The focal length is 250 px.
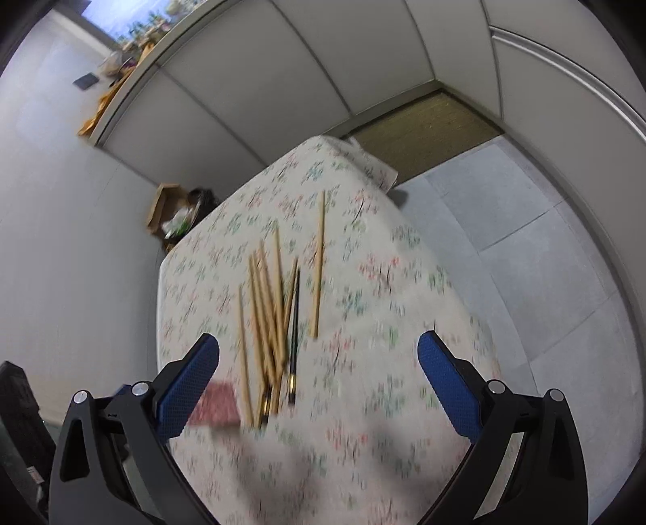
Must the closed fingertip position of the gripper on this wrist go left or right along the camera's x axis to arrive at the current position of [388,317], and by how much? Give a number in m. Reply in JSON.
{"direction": "right", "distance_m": 0.080}

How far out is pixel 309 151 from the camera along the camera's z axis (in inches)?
18.41

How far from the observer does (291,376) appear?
1.013 ft

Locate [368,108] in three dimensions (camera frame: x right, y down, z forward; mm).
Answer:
(193, -620, 813)

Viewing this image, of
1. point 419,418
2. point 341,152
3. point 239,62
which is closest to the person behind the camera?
point 419,418

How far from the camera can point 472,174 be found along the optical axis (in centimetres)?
60.2

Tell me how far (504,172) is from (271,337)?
75.6 centimetres

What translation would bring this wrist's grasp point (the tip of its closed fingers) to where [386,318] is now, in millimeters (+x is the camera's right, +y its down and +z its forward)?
(79, 22, 150)

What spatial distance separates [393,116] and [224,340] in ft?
3.265

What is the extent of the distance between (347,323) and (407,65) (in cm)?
95.2

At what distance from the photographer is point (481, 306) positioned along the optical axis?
48.7 centimetres

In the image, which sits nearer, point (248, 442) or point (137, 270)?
point (248, 442)

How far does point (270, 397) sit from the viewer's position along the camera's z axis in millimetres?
314

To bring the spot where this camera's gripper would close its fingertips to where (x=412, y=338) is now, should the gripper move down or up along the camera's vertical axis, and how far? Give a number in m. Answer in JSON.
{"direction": "down", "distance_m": 0.041}

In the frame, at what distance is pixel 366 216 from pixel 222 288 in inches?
11.64

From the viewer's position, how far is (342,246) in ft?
1.152

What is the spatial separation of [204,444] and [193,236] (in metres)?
0.489

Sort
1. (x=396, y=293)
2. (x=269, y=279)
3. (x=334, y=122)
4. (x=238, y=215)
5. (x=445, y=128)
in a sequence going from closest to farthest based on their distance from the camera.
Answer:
1. (x=396, y=293)
2. (x=269, y=279)
3. (x=238, y=215)
4. (x=445, y=128)
5. (x=334, y=122)

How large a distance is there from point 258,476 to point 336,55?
1.092m

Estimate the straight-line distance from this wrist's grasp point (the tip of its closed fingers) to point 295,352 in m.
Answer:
0.211

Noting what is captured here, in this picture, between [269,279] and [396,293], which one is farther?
[269,279]

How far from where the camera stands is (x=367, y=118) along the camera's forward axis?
0.856 meters

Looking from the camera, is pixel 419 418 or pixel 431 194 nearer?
pixel 419 418

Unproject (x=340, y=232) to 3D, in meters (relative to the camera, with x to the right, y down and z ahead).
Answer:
(0.033, -0.051, 0.360)

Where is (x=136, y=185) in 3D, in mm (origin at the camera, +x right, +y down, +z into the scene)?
(-720, -325, 752)

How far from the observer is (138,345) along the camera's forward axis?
553mm

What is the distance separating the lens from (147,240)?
0.736 metres
